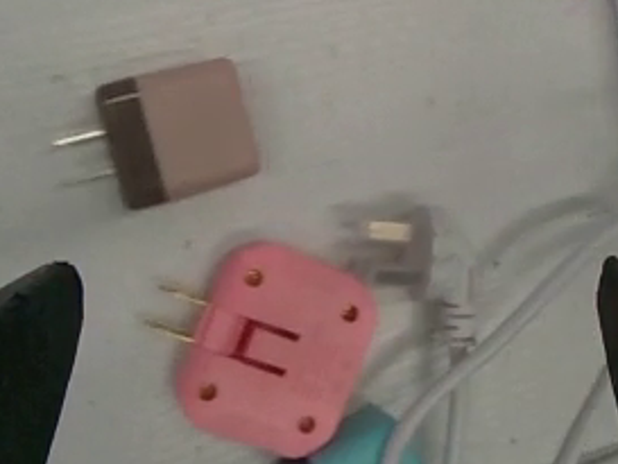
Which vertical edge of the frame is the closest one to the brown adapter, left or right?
Left.

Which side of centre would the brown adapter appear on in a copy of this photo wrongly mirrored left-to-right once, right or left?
Right.

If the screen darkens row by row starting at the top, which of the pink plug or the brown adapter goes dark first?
The brown adapter.

